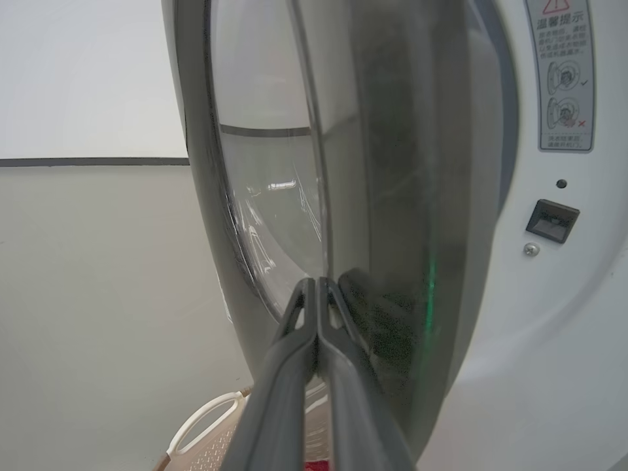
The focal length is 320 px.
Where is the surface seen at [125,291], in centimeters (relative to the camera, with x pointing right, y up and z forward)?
(-46.5, -13.8, 76.6)

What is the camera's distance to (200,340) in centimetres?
67.6

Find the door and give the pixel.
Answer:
(397, 163)

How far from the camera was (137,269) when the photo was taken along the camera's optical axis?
2.714 feet

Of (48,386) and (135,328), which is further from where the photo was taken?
(135,328)

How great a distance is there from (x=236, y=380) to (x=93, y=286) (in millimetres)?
449

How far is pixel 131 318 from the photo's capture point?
2.317 feet

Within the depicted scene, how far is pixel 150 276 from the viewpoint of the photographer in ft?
2.677

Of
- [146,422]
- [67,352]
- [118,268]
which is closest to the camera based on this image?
[146,422]

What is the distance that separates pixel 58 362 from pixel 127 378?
14.5 cm

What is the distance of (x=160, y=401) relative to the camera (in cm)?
55.4

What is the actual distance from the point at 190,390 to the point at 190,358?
73 mm

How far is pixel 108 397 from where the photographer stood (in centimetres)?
55.1

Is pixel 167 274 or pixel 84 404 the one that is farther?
pixel 167 274

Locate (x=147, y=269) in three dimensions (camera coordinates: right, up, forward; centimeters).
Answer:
(-44.4, -9.0, 83.3)

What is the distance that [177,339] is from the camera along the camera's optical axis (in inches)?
26.57

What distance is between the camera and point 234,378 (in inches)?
23.68

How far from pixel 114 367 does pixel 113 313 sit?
0.153 meters
